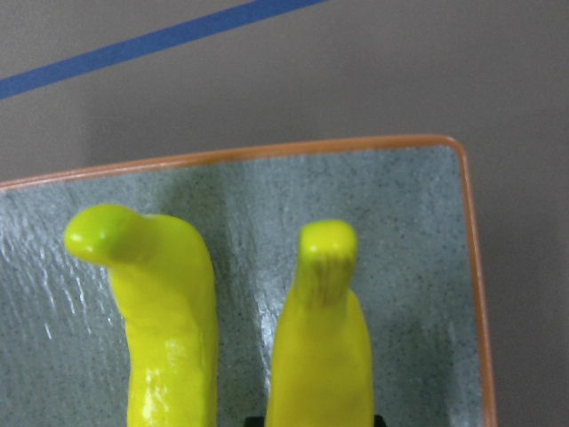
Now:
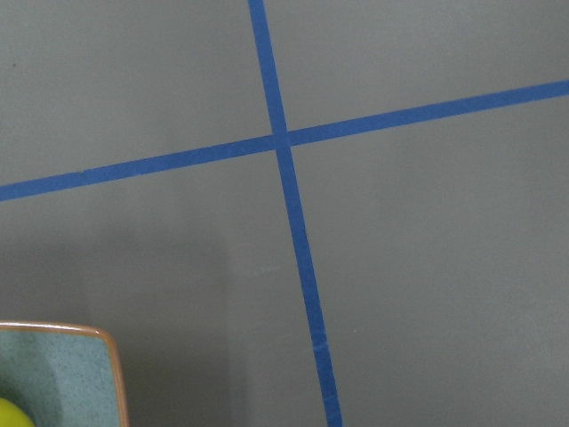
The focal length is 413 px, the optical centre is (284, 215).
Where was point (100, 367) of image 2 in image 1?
[434, 200]
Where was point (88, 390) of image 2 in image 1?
[405, 241]
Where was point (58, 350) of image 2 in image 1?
[360, 182]
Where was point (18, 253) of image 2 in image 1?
[229, 103]
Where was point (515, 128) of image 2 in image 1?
out of view
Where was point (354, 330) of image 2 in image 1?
out of view
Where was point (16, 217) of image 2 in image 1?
[223, 56]
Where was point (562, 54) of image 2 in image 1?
out of view
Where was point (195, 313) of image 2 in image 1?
[475, 166]
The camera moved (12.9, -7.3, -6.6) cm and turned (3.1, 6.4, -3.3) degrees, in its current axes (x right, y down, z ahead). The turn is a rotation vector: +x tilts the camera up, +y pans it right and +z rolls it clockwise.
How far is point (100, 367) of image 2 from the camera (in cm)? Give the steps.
Same point in image 1: (434, 200)
Lens distortion: small
With the camera's turn undone = (434, 200) rotated by (-3.1, -6.4, 3.3) degrees = (384, 230)
Shift in x = 384 - 100 = 284 px
Pixels from centre = 384 - 284 = 100 px
Depth = (focal length * move right - pixels from centre * move ahead) / shift = (413 * 12.9 - 100 * (-6.6)) / 284 = (5327.7 - (-660)) / 284 = 5987.7 / 284 = 21.1 cm
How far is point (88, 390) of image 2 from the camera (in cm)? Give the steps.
Same point in image 1: (405, 241)
Lens distortion: small
With the camera's turn undone = (405, 241) rotated by (-3.1, -6.4, 3.3) degrees = (355, 268)
Shift in x = 355 - 88 = 267 px
Pixels from centre = 355 - 284 = 71 px
Depth = (focal length * move right - pixels from centre * move ahead) / shift = (413 * 12.9 - 71 * (-6.6)) / 267 = (5327.7 - (-468.6)) / 267 = 5796.3 / 267 = 21.7 cm
